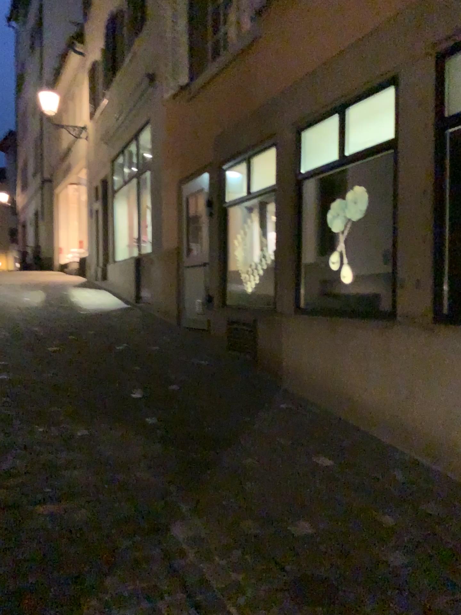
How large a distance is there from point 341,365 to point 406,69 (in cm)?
202

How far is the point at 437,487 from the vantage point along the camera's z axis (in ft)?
8.80

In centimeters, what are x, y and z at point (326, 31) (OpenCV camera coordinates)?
(75, -208, 392)

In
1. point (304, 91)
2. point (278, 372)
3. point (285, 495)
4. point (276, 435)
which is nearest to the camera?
point (285, 495)

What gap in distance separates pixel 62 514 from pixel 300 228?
119 inches

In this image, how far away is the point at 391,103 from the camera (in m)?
3.37

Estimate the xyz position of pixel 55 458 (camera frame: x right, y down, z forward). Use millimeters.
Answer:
(-976, 885, 2838)

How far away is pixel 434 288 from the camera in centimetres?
297

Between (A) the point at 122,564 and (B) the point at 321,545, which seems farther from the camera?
(B) the point at 321,545

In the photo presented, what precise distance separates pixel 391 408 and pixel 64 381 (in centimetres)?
261

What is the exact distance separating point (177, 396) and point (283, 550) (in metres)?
2.05

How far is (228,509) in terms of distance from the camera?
8.01ft

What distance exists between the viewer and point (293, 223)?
444 centimetres

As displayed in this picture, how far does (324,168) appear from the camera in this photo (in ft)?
13.2

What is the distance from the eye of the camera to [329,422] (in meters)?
3.60

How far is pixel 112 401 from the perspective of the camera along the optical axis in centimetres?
389

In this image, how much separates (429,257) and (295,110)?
196 cm

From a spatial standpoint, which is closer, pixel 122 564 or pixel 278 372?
pixel 122 564

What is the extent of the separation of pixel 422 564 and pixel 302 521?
0.54m

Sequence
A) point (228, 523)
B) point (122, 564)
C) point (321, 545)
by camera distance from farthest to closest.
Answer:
point (228, 523)
point (321, 545)
point (122, 564)

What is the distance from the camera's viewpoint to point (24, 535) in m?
2.10

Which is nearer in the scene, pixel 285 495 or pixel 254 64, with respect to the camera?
pixel 285 495

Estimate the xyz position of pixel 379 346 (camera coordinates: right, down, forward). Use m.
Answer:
(0.99, 0.30, 3.36)
